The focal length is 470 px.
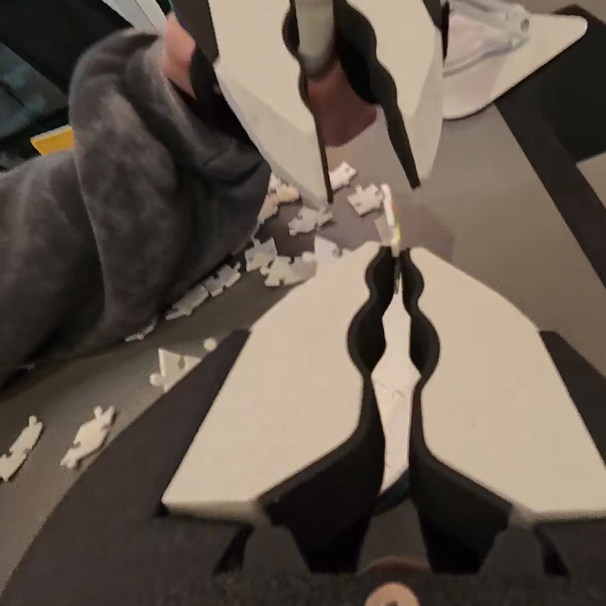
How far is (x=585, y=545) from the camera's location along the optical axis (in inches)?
2.13

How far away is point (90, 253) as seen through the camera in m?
0.367

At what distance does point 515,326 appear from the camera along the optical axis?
0.089 meters

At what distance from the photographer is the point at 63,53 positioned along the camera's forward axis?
129.6cm

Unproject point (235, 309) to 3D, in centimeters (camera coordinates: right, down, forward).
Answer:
(-4.6, 0.5, 36.6)

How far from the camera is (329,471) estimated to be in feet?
0.226

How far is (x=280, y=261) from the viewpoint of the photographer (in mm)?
371

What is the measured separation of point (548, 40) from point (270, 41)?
37.2 cm

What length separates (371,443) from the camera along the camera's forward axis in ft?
0.250

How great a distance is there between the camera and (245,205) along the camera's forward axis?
0.353 m

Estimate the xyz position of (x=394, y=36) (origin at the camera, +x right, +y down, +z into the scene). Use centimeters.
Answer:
(3.1, -8.9, 15.1)

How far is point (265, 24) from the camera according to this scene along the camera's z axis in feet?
0.512

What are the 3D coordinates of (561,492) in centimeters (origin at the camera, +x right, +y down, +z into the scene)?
(3.6, 2.6, 6.0)
